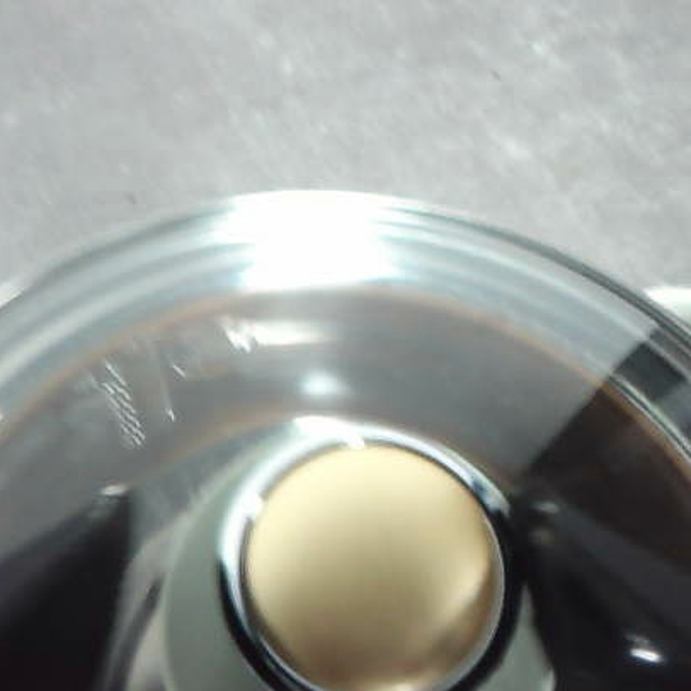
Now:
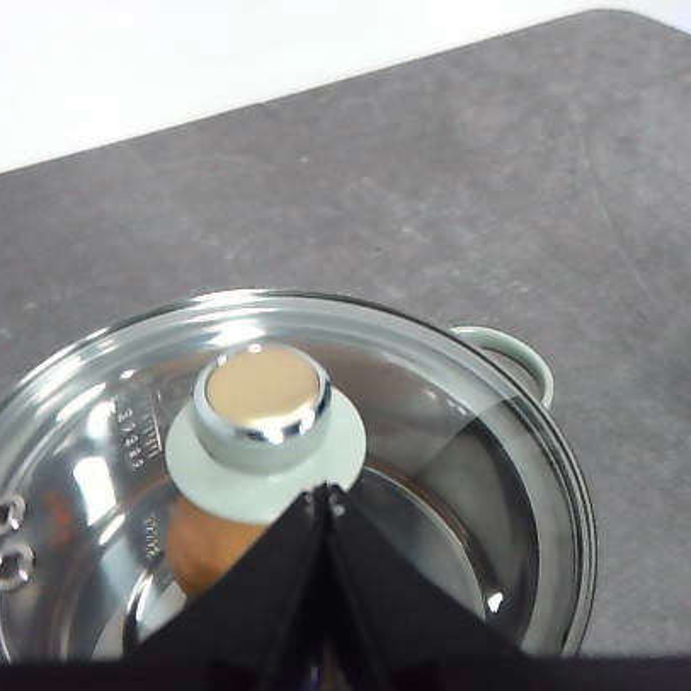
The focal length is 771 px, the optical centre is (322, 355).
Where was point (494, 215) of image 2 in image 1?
[665, 37]
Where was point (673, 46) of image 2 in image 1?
out of view
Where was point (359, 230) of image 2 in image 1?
[472, 43]
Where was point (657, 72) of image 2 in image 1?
out of view
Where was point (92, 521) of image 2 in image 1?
hidden
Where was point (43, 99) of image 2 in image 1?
out of view
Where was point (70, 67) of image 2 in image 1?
out of view
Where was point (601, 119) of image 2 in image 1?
out of view
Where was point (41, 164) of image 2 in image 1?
out of view
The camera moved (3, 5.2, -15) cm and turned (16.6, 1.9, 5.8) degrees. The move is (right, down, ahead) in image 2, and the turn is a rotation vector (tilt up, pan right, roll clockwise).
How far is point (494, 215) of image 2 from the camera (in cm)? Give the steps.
In image 1: (665, 37)
Lens distortion: small
With the camera's turn undone = (665, 37) rotated by (-16.6, -1.9, -5.8) degrees = (590, 250)
Shift in x = 590 - 494 = 96 px
Pixels from centre = 590 - 322 = 268 px
Depth = (focal length * move right - pixels from centre * move ahead) / shift = (771 * 3 - 268 * (-15)) / 96 = (2313 - (-4020)) / 96 = 6333 / 96 = 66.0 cm
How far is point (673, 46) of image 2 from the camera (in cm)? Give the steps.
In image 1: out of view, so can't triangulate
Depth ≈ 90.7 cm
